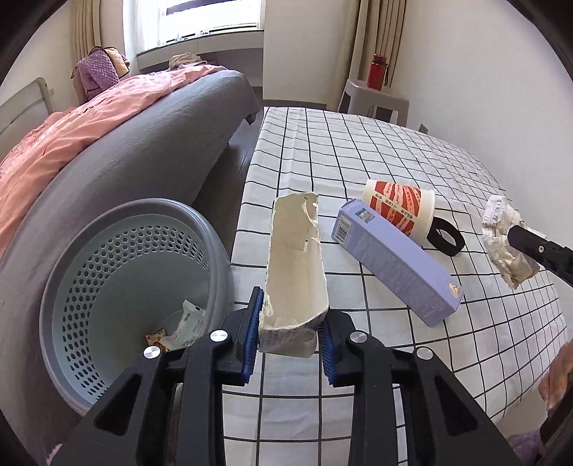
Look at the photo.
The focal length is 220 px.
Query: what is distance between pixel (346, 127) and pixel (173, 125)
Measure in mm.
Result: 423 millimetres or so.
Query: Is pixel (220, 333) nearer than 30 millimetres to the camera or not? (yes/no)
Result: No
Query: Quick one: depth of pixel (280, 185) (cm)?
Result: About 28.1 centimetres from the camera.
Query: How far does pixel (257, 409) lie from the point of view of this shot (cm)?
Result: I'd estimate 12.9 centimetres.
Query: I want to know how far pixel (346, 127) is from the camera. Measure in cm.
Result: About 44.1 centimetres from the camera.
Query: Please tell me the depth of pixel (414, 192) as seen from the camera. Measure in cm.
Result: Depth: 20.3 centimetres.
